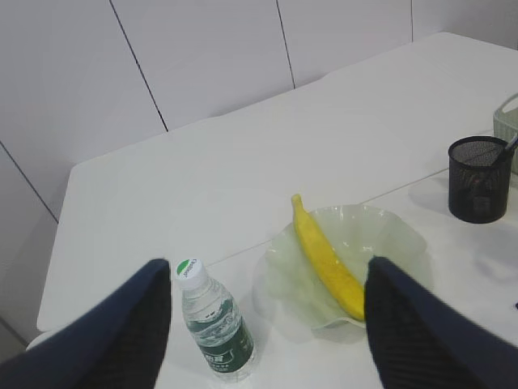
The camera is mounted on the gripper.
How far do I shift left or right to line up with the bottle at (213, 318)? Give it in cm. left: 5.3 cm
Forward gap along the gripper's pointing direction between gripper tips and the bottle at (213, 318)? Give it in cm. ~24.2 cm
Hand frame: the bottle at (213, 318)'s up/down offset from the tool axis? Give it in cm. down: 21.4 cm
